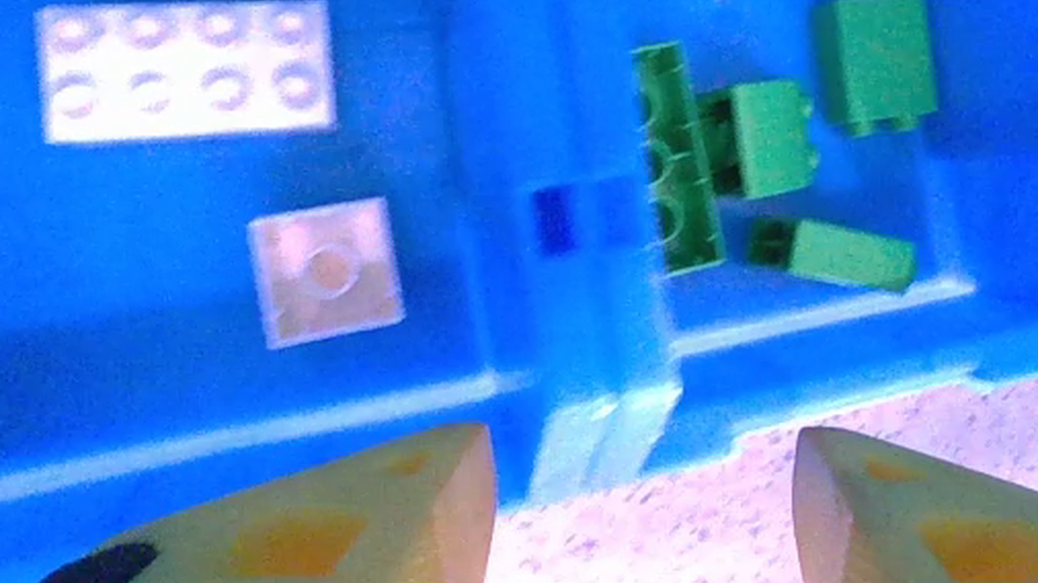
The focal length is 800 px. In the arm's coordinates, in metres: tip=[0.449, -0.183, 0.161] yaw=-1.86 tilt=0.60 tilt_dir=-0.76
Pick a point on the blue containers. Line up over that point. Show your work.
Blue containers: pixel (571, 95)
Where the gripper would land: (577, 403)
Gap right in the image: about -0.001 m
Gap up in the image: about 0.050 m
Image right, in the arm's axes = (cos(yaw), sin(yaw)) = (cos(-1.86), sin(-1.86)) = (-0.285, -0.958)
Image up, in the arm's axes = (-sin(yaw), cos(yaw)) = (0.958, -0.285)
Move = gap right * image right + gap up * image up = -0.001 * (-0.285, -0.958) + 0.050 * (0.958, -0.285) = (0.048, -0.013) m
New position = tip + move = (0.449, -0.183) + (0.048, -0.013) = (0.497, -0.196) m
Length of the move = sqrt(0.048^2 + (-0.013)^2) = 0.050 m
Lined up already (within 0.02 m)? 0.050 >= 0.02, so no
